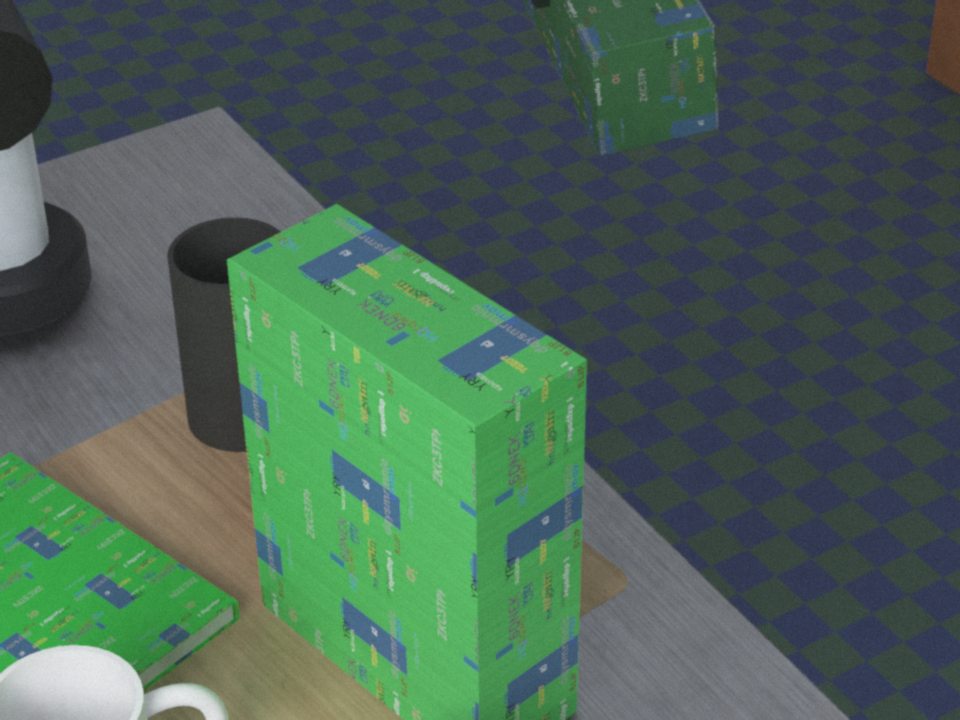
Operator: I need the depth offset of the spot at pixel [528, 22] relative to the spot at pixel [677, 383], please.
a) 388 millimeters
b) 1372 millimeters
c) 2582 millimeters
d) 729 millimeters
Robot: d)
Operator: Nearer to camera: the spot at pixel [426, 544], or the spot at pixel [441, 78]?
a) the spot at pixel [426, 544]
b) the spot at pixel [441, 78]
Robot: a)
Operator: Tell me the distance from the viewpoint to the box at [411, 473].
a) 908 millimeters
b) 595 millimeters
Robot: a)
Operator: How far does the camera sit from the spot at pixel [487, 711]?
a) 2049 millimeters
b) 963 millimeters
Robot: b)
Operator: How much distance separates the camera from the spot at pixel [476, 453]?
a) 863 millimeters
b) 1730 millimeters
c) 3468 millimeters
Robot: a)
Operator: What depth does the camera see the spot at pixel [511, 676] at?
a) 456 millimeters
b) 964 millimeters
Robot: b)
